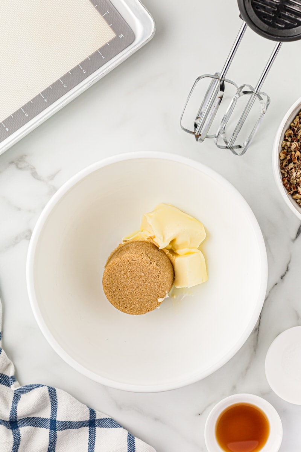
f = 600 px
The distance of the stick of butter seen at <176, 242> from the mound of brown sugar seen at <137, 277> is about 56 mm.
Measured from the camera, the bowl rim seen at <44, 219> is 598 mm away.
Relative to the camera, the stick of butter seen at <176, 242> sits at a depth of 639 mm.
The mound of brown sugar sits 630 mm from the camera.
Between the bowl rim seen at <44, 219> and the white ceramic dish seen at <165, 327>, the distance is 179 mm.
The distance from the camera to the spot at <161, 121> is 660 mm.
